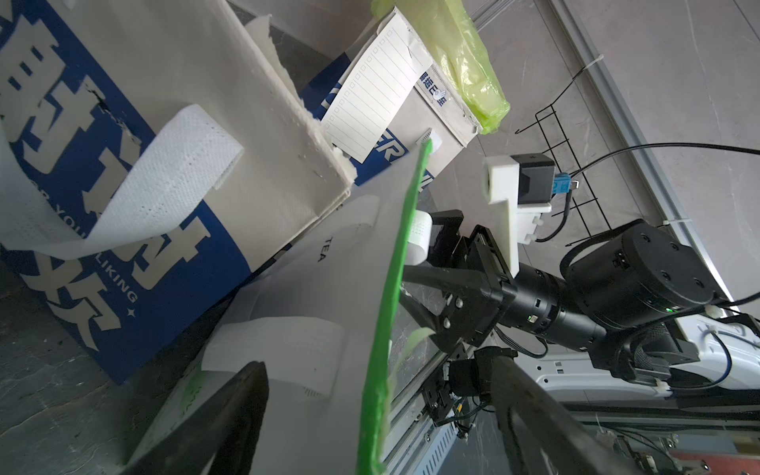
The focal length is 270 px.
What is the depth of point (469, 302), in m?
0.194
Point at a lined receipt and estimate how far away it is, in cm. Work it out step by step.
Pixel: (394, 61)
Edges: (352, 68), (402, 103)
Size in the image = √((402 − 352)² + (103 − 68)²) = 61 px
Physical size ≈ 6.7 cm
Distance from the camera = focal length × physical size / size in the image = 270 × 6.7 / 61 = 29.7 cm
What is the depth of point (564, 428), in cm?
6.4
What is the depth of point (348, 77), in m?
0.282
